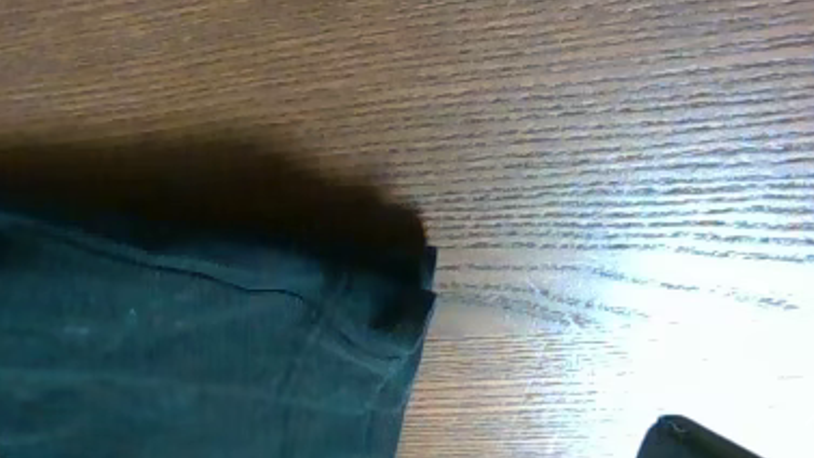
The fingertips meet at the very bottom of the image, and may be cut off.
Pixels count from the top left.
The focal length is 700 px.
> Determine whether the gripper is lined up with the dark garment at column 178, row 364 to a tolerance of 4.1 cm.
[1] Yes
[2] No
2
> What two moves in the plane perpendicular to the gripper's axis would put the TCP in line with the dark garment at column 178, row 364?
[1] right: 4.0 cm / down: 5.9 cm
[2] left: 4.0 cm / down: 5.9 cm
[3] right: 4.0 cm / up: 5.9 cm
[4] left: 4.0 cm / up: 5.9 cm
2
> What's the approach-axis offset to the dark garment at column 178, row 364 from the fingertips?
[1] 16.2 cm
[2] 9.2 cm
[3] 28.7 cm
2
